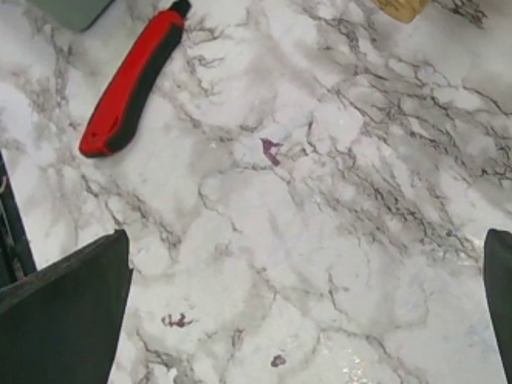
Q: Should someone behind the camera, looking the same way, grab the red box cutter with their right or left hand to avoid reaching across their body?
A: left
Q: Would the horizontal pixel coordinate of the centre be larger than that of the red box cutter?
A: yes
